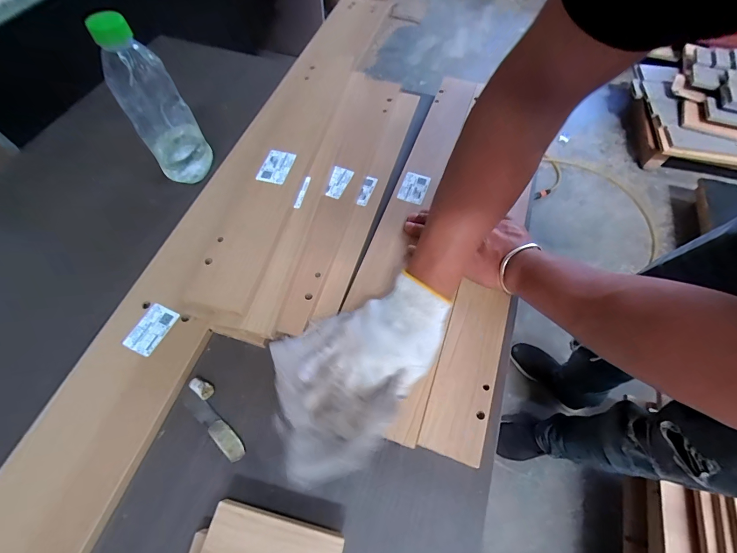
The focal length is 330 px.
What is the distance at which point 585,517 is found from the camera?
2.819 ft

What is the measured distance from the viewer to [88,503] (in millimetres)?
333

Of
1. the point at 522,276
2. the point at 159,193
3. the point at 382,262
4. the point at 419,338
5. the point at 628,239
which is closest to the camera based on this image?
the point at 419,338

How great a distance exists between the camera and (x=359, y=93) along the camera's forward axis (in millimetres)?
580

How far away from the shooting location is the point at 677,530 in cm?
67.4

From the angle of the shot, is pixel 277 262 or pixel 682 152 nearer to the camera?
pixel 277 262

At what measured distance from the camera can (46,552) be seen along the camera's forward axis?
0.313 meters

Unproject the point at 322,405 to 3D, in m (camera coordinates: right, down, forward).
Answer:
(-0.049, 0.139, 0.354)

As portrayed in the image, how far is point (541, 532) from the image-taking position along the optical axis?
33.26 inches

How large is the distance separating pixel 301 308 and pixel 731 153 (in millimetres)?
1819

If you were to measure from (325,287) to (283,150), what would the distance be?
218 mm

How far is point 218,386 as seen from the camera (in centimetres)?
39.4

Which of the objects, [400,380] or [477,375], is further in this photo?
[477,375]

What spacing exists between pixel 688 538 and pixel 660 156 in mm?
1310

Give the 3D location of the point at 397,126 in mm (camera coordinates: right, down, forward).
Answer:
(51, -266, 584)

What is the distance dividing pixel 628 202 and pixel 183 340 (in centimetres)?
160.9

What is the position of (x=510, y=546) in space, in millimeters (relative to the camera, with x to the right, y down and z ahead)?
(356, 679, 828)

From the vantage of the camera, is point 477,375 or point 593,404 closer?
point 477,375

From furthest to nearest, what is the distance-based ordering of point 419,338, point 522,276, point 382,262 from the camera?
point 382,262 > point 522,276 > point 419,338

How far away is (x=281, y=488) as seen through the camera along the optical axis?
0.345 meters

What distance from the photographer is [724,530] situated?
2.097ft

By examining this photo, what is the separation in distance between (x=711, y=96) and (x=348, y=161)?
5.258ft

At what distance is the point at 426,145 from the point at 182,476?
579 mm
